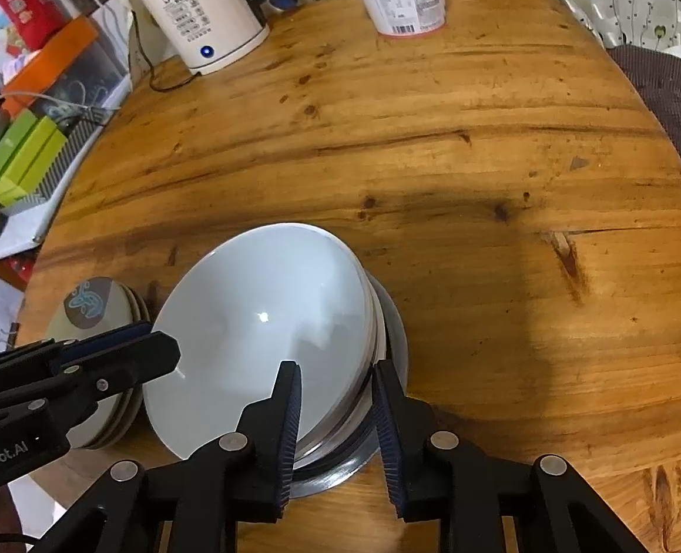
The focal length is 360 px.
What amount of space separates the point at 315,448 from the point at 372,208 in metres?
0.168

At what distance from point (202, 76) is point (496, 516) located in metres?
0.589

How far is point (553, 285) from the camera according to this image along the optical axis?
18.1 centimetres

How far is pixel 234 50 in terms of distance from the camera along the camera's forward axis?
0.435 m

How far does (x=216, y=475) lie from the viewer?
0.212 ft

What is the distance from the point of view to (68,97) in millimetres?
543

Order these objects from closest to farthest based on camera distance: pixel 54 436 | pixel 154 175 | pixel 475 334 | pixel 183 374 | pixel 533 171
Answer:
pixel 54 436, pixel 183 374, pixel 475 334, pixel 533 171, pixel 154 175

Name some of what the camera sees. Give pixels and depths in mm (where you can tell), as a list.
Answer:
- metal bowl (391, 338)
- cream electric kettle (203, 14): 373 mm

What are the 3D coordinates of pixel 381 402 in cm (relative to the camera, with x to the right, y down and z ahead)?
(1.2, 3.7, 10.0)

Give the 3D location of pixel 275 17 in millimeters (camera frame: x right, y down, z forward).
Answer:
(-110, -449, 502)

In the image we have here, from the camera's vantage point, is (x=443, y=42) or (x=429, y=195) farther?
(x=443, y=42)

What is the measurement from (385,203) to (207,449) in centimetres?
20.2

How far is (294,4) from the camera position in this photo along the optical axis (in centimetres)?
49.6

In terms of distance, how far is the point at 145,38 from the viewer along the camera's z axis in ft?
1.738

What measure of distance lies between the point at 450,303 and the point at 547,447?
0.319ft

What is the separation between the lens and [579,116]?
0.225 metres

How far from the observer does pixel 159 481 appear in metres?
0.064
